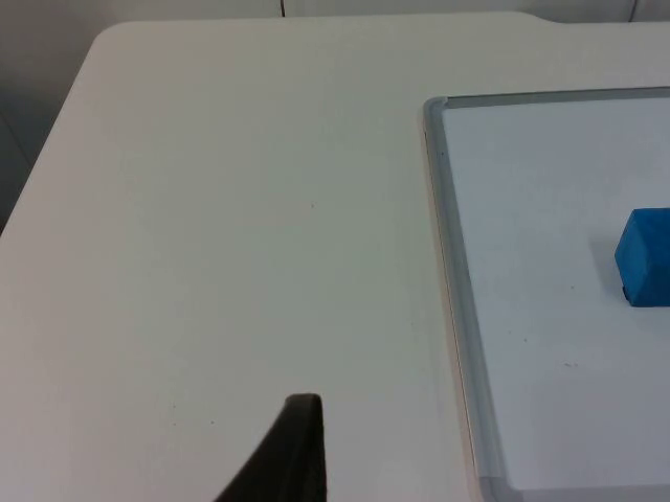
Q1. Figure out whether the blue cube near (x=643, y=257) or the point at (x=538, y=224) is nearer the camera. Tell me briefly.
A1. Closer: the blue cube near (x=643, y=257)

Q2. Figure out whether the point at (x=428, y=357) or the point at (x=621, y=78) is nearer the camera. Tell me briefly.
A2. Closer: the point at (x=428, y=357)

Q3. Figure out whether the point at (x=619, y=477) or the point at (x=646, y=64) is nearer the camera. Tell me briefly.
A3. Closer: the point at (x=619, y=477)

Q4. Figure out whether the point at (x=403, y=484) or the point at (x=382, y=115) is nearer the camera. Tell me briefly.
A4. Closer: the point at (x=403, y=484)

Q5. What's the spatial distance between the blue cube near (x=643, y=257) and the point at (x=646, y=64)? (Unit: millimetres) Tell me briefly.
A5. Straight line: 308 mm.

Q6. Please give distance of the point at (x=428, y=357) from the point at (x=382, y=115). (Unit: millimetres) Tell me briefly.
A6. roughly 265 mm

